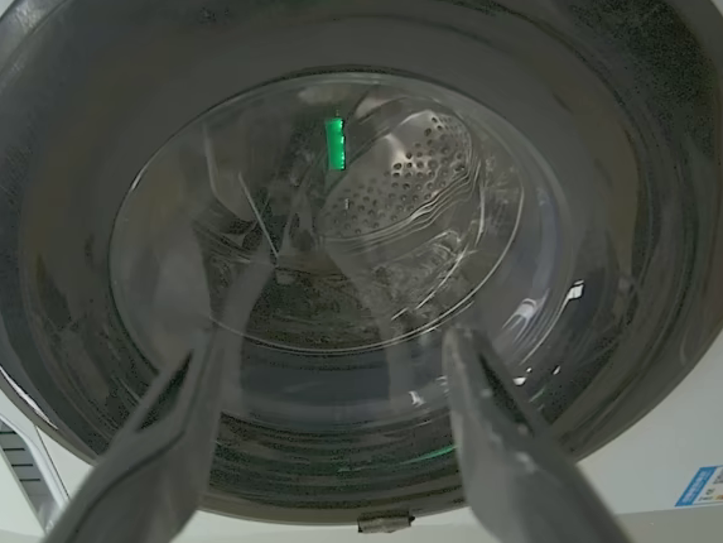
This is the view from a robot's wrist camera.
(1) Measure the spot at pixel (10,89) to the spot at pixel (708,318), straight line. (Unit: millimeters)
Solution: Around 438 mm, point to point.
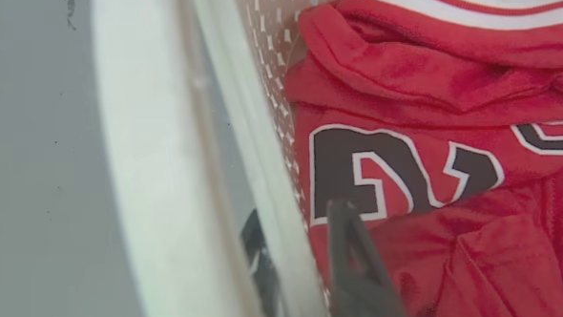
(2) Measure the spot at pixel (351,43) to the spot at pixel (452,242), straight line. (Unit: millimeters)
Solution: Around 111 mm, point to point.
